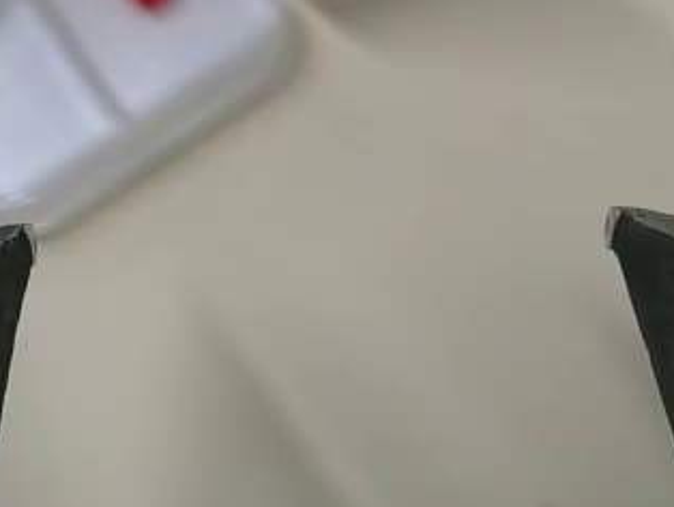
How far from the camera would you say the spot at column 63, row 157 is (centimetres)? 18.3
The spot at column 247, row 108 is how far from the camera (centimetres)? 19.0
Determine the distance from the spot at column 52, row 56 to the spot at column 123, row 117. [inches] 1.0
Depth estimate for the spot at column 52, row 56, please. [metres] 0.191
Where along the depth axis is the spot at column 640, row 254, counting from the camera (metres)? 0.103
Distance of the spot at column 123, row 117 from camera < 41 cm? yes
